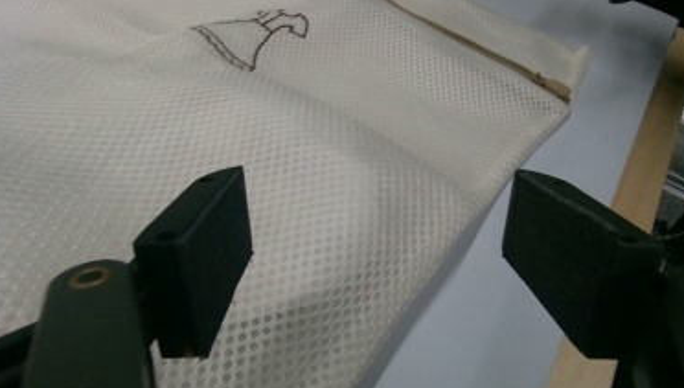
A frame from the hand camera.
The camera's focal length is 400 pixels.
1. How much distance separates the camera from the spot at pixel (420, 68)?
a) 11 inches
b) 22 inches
a) 11 inches
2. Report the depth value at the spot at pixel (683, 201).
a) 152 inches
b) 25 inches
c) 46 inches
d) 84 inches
c) 46 inches
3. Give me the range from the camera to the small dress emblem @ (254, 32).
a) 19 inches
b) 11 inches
b) 11 inches
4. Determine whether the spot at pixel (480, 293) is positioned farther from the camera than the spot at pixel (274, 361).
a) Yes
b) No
a) Yes
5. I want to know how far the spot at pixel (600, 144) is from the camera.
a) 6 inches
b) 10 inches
b) 10 inches
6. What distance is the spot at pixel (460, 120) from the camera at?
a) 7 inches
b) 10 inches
b) 10 inches
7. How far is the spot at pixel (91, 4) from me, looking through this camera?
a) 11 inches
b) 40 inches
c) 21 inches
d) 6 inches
a) 11 inches
